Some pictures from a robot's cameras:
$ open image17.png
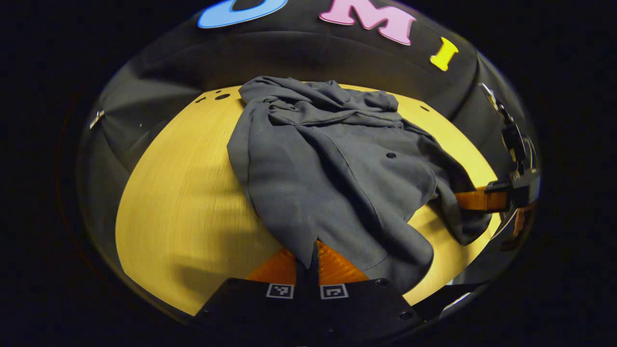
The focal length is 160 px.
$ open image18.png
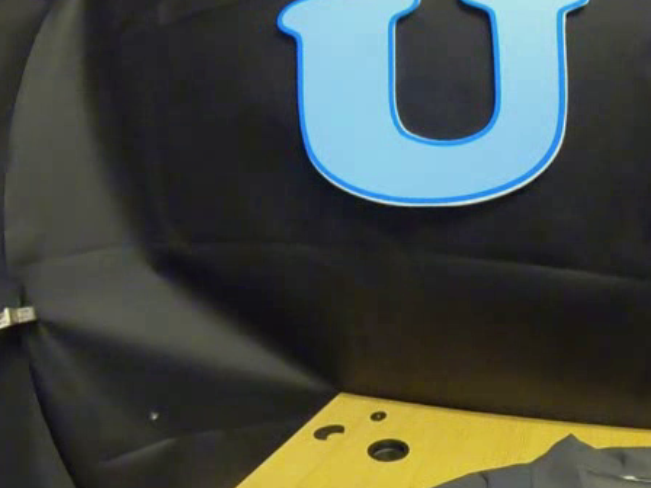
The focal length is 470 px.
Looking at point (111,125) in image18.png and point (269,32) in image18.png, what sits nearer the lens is point (269,32) in image18.png.
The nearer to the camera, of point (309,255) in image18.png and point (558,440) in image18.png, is point (558,440) in image18.png.
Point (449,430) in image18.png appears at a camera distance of 0.56 m.
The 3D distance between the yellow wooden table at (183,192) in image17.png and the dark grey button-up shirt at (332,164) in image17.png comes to 0.20 m.
